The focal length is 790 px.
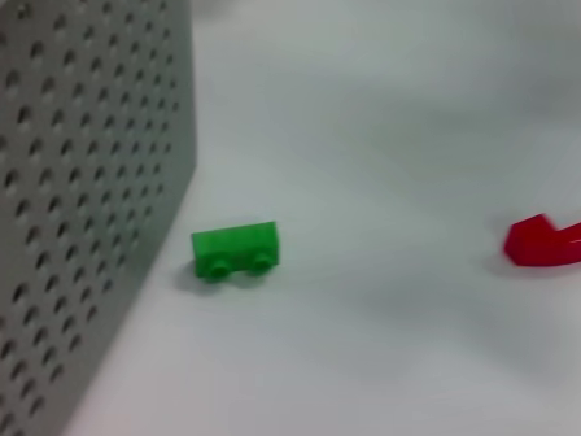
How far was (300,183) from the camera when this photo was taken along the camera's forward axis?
1.073 feet

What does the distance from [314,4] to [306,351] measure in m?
0.200

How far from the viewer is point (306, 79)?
0.367 m

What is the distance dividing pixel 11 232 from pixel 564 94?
0.887 ft

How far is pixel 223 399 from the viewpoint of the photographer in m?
0.267

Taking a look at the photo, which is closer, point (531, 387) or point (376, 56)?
point (531, 387)

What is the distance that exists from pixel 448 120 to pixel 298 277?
0.110m

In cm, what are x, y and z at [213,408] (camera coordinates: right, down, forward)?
(-2.5, 6.2, 26.5)

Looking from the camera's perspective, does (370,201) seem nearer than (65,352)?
No

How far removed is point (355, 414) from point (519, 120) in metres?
0.164

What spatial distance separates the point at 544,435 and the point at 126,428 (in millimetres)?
135

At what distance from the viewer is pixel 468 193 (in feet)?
1.067

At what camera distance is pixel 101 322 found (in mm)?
249

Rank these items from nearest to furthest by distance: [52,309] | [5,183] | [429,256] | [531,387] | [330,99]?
[5,183] → [52,309] → [531,387] → [429,256] → [330,99]

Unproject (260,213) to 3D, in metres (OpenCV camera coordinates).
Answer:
(-0.012, -0.002, 0.317)

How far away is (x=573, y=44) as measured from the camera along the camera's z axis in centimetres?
38.8

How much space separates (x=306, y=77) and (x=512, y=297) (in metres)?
0.144

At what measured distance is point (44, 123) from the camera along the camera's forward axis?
0.186 metres

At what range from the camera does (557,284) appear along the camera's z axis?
29.7 cm

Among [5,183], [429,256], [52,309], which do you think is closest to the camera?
[5,183]

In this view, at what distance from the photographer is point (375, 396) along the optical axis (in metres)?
0.267

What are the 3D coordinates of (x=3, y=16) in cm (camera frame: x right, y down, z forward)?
(-5.7, -4.0, 16.0)

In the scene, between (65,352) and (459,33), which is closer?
(65,352)
